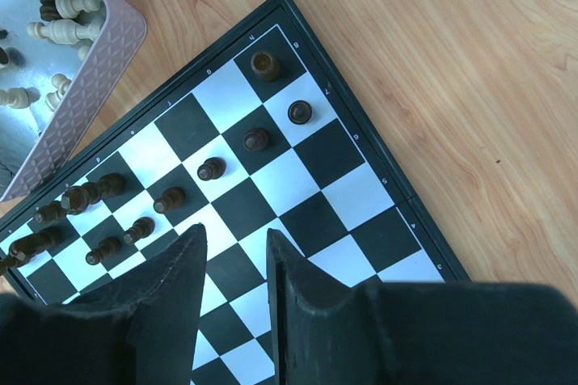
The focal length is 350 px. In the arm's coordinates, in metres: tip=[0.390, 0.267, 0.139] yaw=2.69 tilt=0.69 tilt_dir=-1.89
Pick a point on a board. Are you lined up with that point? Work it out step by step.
Board: at (331, 154)
Going straight down, the gripper lands at: (258, 190)
Offset right in the picture ≈ 0.050 m
Offset up in the picture ≈ 0.025 m
Picture right, in the arm's axes = (cos(yaw), sin(yaw)) = (cos(2.69), sin(2.69)) = (-0.900, 0.436)
Picture up, in the arm's axes = (-sin(yaw), cos(yaw)) = (-0.436, -0.900)
Move = offset right · picture right + offset up · picture up = 0.050 · (-0.900, 0.436) + 0.025 · (-0.436, -0.900) = (-0.056, -0.001) m
New position = tip + move = (0.390, 0.267) + (-0.056, -0.001) = (0.334, 0.266) m
Length of the move = √((-0.056)² + (-0.001)²) = 0.056 m
Lined up (within 0.02 m)? 0.056 ≥ 0.02, so no
